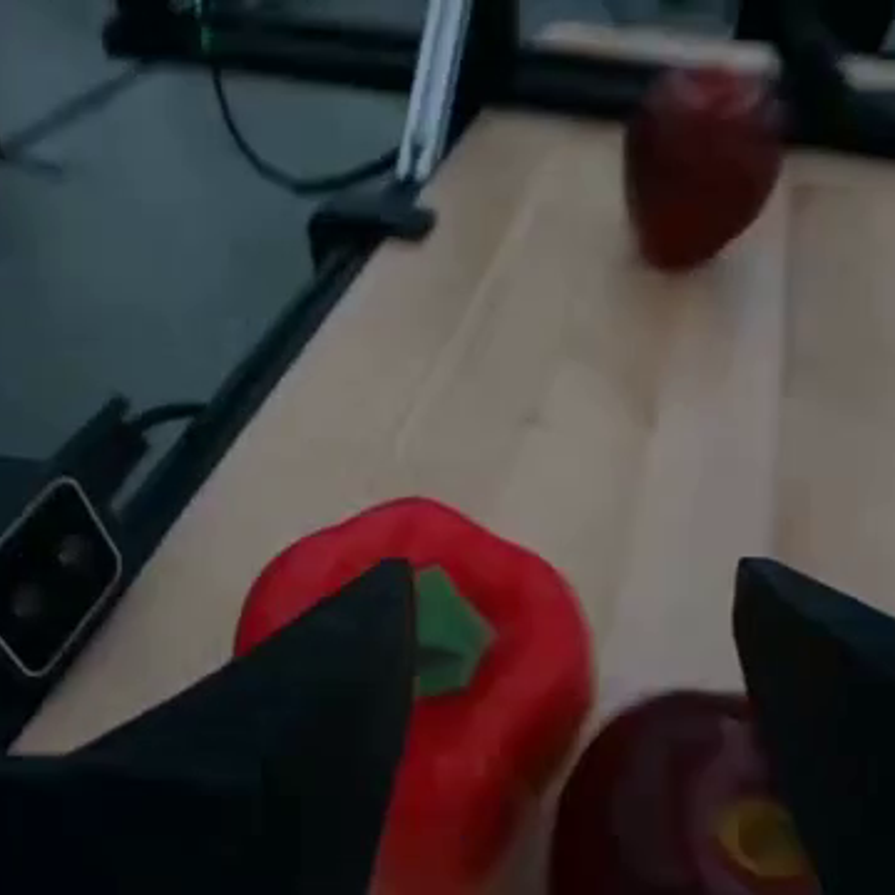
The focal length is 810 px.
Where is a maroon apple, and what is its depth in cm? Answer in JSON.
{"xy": [702, 150], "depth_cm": 34.1}
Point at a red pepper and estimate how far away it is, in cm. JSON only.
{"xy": [491, 734], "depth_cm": 15.5}
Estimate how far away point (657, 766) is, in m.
0.142
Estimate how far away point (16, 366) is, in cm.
142.0
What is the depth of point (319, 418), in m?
0.312
